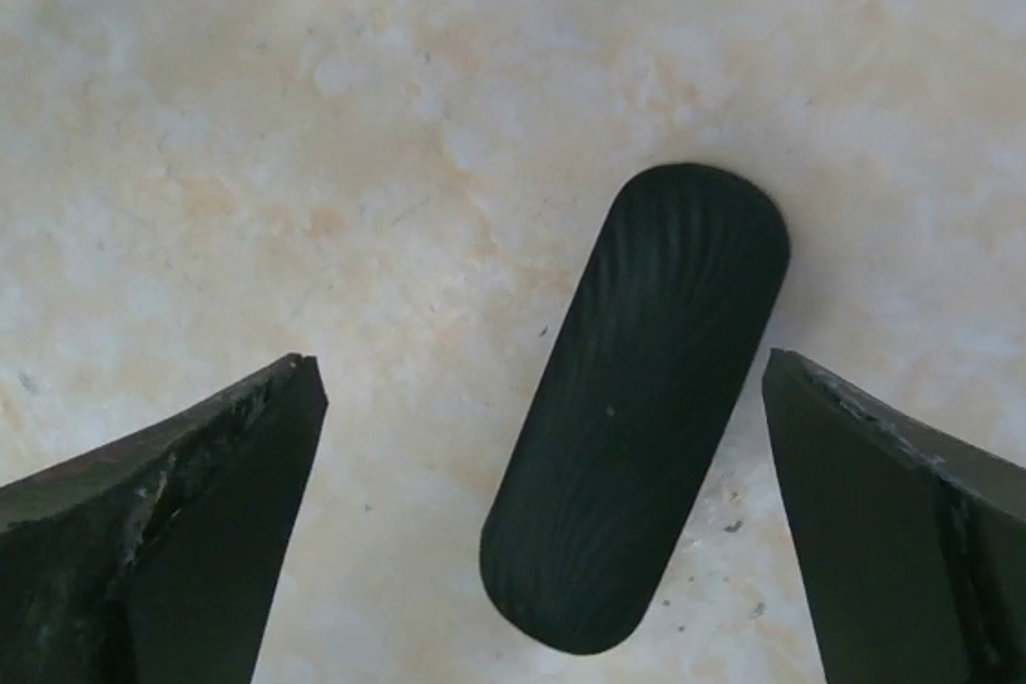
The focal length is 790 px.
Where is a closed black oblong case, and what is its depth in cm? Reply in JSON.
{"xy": [634, 405], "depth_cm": 24.7}
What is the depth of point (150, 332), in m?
0.299
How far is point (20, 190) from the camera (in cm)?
30.7
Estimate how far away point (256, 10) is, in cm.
29.8
